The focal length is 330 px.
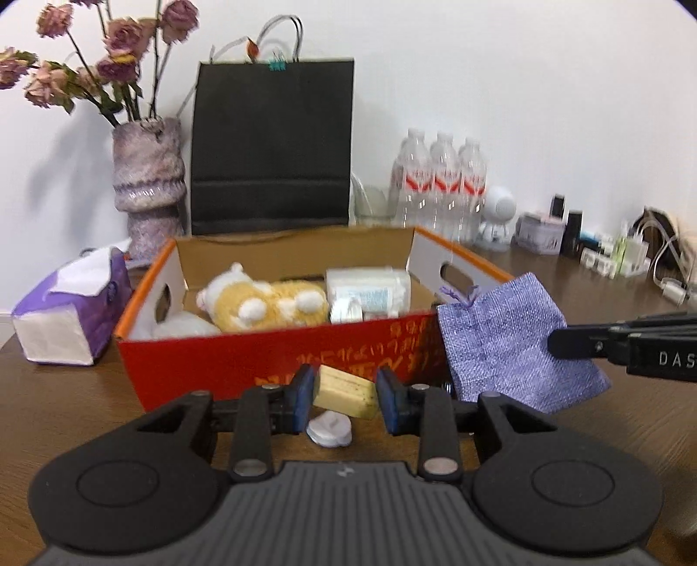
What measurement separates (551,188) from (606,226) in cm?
31.4

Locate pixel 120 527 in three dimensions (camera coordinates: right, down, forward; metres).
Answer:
(-0.038, 0.039, 0.033)

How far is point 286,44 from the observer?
0.468 metres

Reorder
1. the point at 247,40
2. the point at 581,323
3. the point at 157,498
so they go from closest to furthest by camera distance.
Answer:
the point at 157,498, the point at 581,323, the point at 247,40

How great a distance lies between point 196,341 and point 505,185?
72.8 cm

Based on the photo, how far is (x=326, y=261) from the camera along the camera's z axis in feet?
1.409

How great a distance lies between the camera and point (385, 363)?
233 mm

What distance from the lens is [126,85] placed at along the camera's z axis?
33.4 centimetres

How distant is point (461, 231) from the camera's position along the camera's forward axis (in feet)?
2.122

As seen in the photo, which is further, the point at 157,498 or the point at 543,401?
the point at 543,401

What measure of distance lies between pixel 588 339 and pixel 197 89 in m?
0.559

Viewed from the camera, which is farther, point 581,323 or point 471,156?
point 471,156

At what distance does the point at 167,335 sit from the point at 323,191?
0.353 metres

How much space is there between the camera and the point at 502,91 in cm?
56.7

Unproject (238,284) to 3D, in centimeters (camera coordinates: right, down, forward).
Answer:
(-9.5, -0.7, 27.5)

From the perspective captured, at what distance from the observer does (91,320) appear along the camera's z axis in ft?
0.773

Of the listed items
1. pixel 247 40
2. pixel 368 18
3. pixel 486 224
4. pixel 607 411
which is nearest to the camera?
pixel 607 411

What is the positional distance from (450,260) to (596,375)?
0.244m

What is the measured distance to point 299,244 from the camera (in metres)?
0.409

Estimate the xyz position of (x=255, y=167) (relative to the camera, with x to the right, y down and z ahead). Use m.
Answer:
(-0.142, -0.194, 0.465)

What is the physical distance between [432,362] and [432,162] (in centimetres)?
46.1

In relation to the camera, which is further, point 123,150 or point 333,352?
point 123,150

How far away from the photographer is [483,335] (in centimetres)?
19.6
